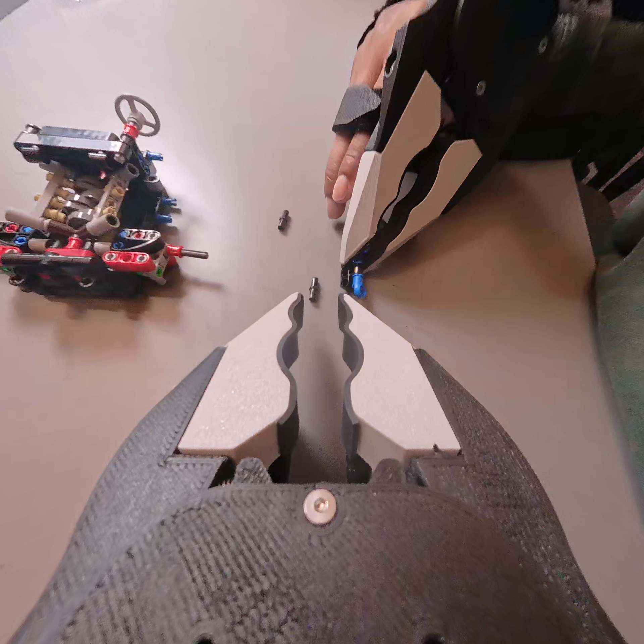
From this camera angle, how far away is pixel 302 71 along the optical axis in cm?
27.9

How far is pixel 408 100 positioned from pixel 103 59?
11.95 inches

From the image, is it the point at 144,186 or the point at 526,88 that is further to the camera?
the point at 144,186

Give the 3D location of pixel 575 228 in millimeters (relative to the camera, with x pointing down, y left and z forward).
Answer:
(-79, -215, 229)

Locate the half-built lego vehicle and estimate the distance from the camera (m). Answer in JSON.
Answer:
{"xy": [86, 215], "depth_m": 0.149}

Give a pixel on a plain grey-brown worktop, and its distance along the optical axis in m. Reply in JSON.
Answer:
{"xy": [243, 86], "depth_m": 0.258}

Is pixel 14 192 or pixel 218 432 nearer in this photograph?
pixel 218 432

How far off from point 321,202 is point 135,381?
0.573 feet

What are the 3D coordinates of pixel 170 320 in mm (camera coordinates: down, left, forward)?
(-1, 91, 163)

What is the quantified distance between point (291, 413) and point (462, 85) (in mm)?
181

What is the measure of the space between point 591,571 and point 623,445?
67 millimetres

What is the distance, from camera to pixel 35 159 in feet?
0.465

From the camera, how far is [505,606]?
0.039 meters

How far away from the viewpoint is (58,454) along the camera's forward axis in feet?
0.429

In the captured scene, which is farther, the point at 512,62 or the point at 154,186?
the point at 154,186

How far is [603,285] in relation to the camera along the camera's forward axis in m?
0.178

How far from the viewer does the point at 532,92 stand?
6.04 inches

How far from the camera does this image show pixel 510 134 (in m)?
0.166

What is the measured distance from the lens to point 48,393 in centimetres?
14.0
